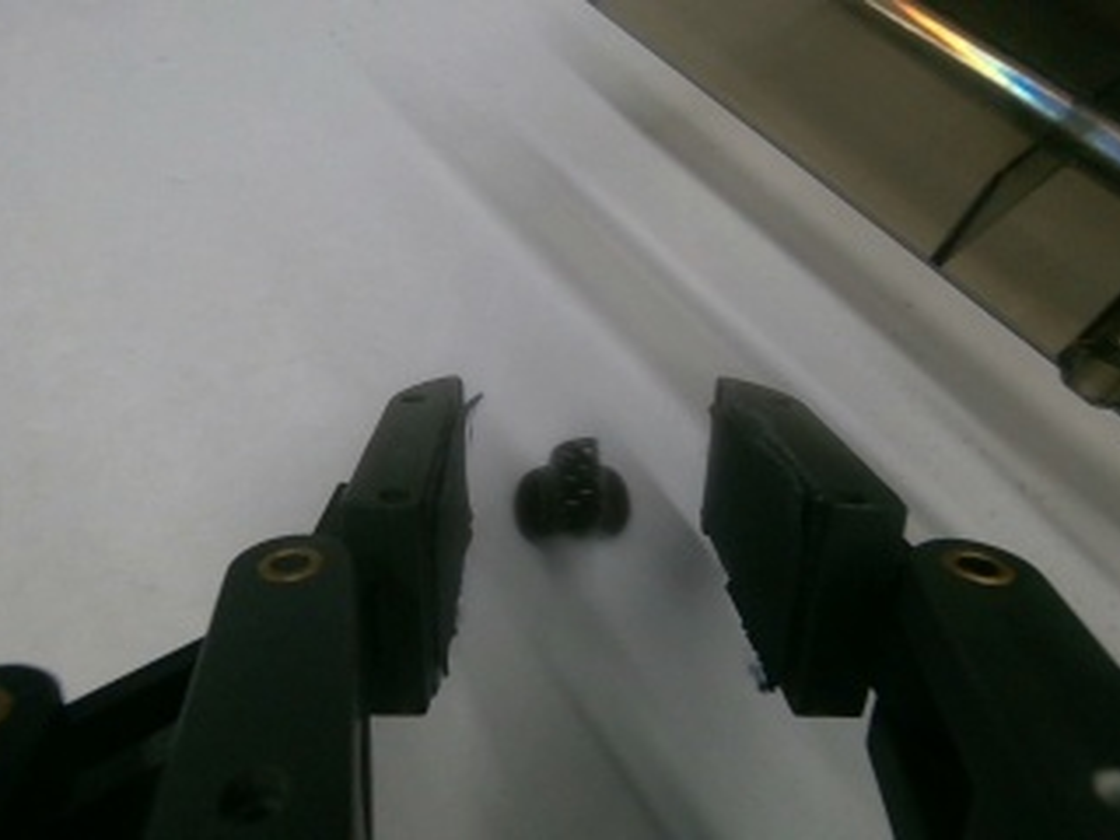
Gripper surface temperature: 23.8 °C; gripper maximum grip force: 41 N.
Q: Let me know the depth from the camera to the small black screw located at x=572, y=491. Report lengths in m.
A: 0.114 metres
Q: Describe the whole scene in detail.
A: Two black gripper fingers reach in from the bottom of the view, with a small dark screw-like object between them on a white surface. Soft shadows run diagonally across the surface. At the top right, past the edge of the white surface, there is a brownish area with a shiny, transparent-looking object.
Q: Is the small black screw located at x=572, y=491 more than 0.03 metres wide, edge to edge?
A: no
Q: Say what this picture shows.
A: A black two-fingered gripper is positioned over a small dark screw-like object on a white surface.
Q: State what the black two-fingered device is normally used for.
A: It is used for grasping and holding objects.
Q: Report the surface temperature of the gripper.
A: 23.8 °C
